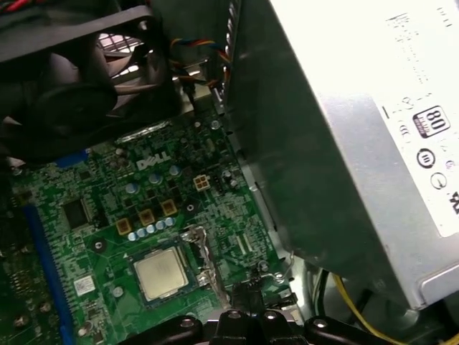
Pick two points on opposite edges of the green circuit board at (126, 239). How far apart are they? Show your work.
True size ≈ 15.8 cm
Edge pixels: (57, 268), (249, 190)
Apparent size = sqrt((249 - 57)^2 + (268 - 190)^2) = 207 px
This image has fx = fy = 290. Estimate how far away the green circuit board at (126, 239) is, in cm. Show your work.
Distance = focal length * true size / apparent size = 290 * 15.8 / 207 = 22.1 cm
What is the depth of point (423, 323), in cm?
23.4
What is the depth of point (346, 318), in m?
0.23
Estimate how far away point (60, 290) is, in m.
0.21
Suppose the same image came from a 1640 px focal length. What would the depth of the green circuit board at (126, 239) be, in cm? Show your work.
Distance = focal length * true size / apparent size = 1640 * 15.8 / 207 = 125.2 cm
